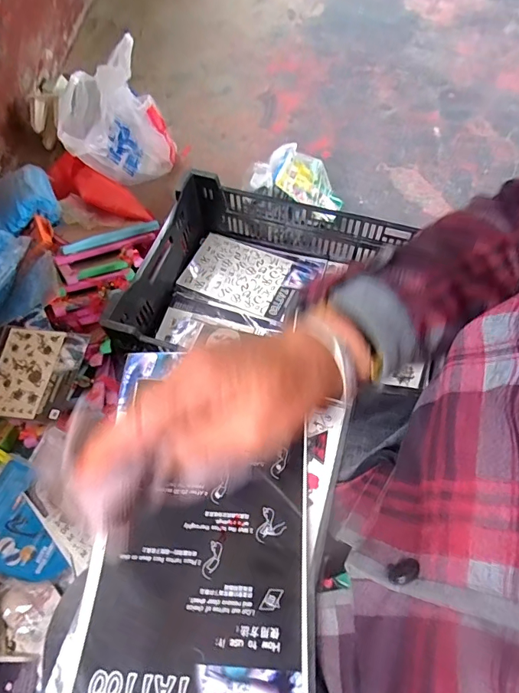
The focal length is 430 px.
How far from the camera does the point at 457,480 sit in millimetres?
224

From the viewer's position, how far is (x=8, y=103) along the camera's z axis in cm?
126.0

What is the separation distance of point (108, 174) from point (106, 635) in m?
1.07

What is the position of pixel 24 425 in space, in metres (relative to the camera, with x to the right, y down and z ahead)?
(-0.391, 0.130, 0.713)

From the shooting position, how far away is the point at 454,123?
4.017 feet

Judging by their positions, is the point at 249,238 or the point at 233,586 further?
the point at 249,238

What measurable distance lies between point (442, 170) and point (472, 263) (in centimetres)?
97.9

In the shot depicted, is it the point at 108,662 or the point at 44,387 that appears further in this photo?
the point at 44,387

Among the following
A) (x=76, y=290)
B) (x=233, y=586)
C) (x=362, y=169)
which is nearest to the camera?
(x=233, y=586)

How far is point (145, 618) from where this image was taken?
0.32 metres

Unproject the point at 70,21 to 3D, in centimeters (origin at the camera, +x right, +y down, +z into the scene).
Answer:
(-67.5, -116.1, 156.5)

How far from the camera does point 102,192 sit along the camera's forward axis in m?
1.06

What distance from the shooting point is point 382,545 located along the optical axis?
0.25 m

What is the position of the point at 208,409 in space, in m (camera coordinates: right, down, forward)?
(-0.025, 0.031, 0.211)

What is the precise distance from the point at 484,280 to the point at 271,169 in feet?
2.67

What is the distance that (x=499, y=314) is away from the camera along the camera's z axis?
0.796 feet

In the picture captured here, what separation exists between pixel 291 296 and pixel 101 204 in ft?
1.72

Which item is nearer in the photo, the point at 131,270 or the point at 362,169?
the point at 131,270

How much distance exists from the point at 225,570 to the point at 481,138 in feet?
4.19

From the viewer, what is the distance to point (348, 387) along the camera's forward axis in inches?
9.39

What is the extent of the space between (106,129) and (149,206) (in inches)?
9.15

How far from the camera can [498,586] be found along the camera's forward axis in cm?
18.3

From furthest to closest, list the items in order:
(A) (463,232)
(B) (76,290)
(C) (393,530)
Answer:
(B) (76,290)
(A) (463,232)
(C) (393,530)
